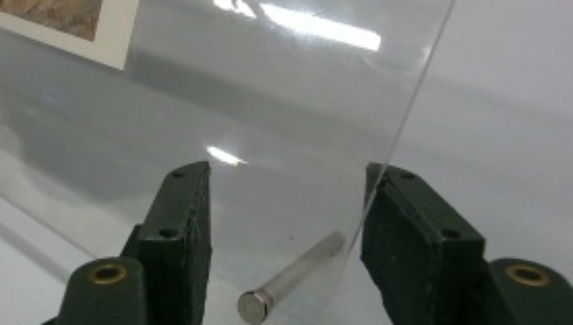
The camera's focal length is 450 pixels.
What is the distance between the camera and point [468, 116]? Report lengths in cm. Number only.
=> 20
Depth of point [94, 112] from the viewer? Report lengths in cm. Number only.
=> 21
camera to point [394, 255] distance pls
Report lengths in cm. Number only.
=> 9
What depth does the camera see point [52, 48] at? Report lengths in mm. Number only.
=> 239
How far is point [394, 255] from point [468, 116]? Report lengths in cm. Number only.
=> 13
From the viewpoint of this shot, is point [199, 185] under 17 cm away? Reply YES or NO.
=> YES
